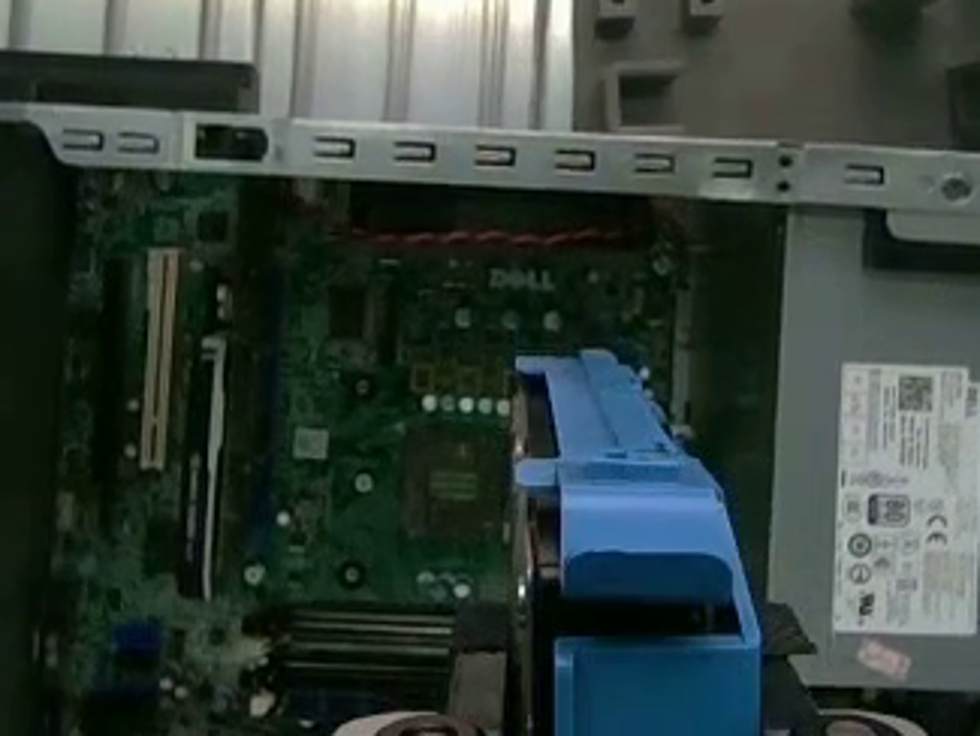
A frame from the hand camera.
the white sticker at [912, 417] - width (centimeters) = 4
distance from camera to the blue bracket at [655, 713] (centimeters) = 12
